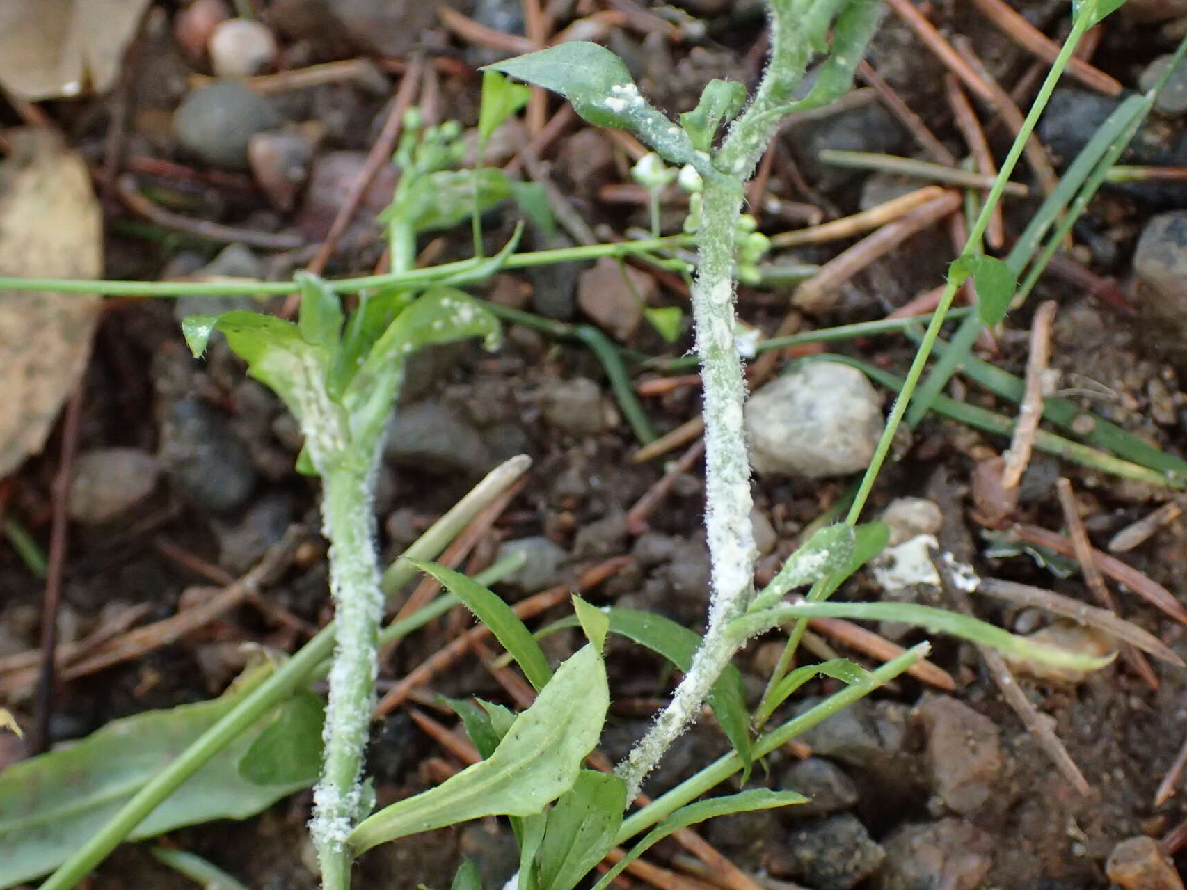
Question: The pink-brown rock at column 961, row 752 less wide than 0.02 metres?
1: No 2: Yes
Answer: 2

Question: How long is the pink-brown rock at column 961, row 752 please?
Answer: 0.013 metres.

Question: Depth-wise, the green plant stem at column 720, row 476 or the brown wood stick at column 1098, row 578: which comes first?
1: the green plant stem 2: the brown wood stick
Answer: 1

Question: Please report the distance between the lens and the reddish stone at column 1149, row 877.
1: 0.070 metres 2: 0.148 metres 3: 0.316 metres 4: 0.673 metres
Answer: 2

